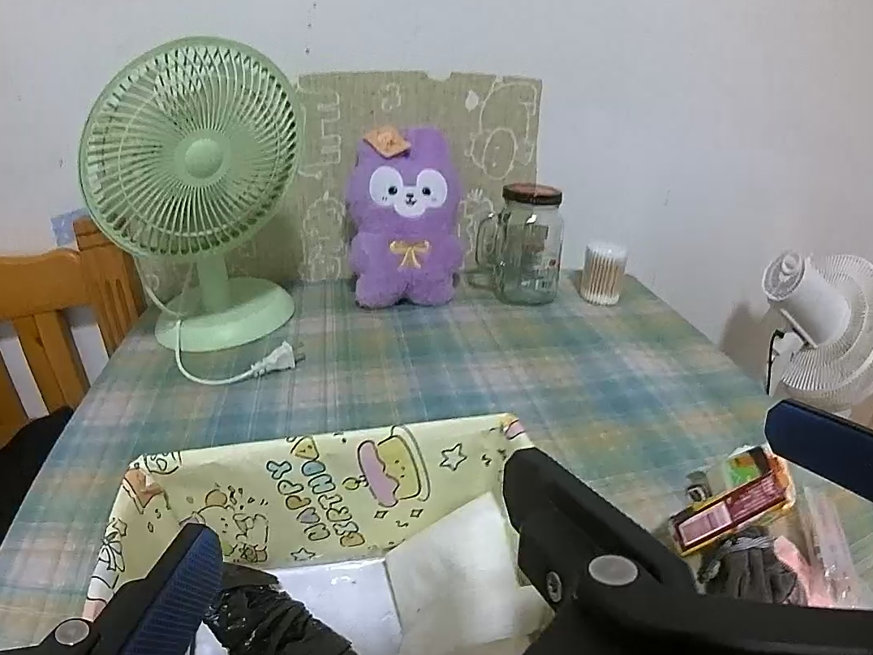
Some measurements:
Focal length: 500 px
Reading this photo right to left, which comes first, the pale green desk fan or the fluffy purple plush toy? the fluffy purple plush toy
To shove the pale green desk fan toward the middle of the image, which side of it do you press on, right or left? left
